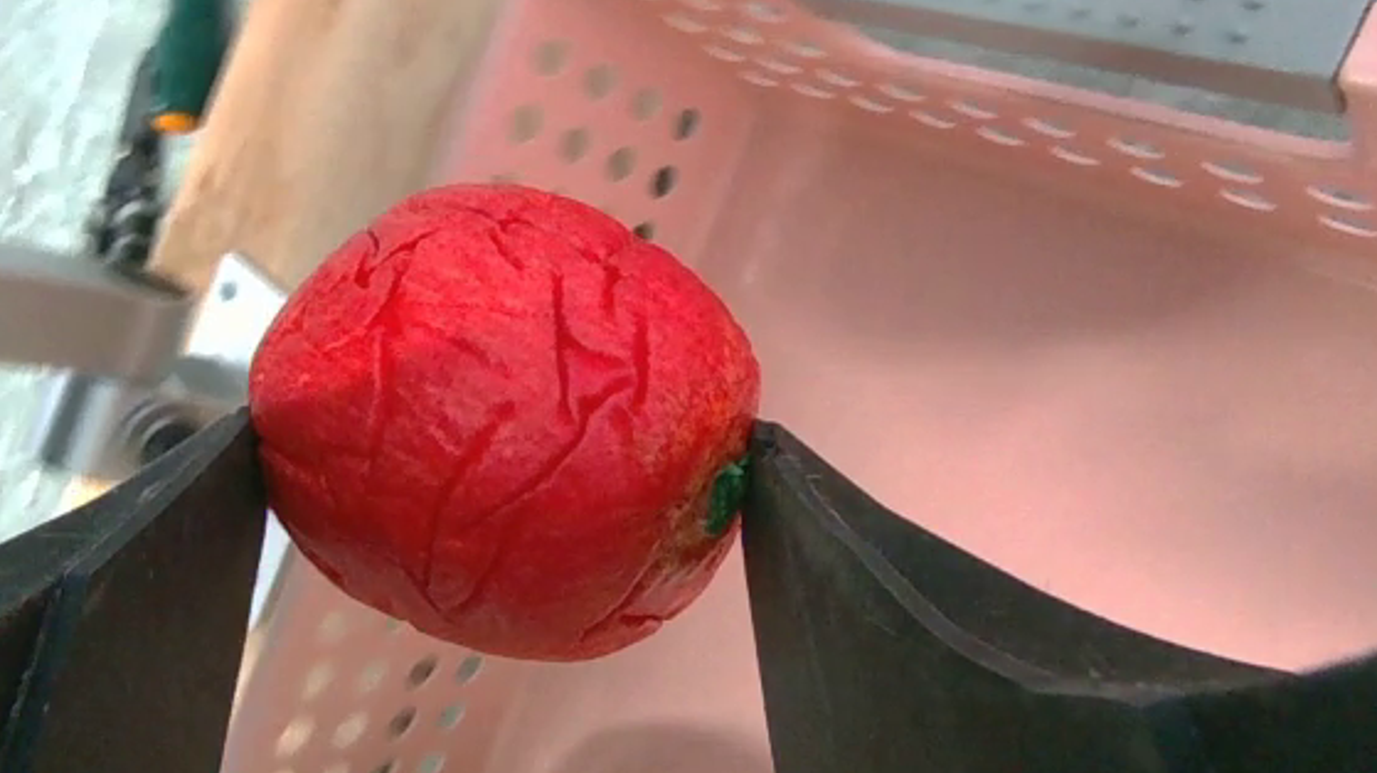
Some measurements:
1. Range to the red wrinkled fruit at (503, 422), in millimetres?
approximately 121 millimetres
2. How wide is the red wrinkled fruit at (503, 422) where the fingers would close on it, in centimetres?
approximately 6.4 centimetres
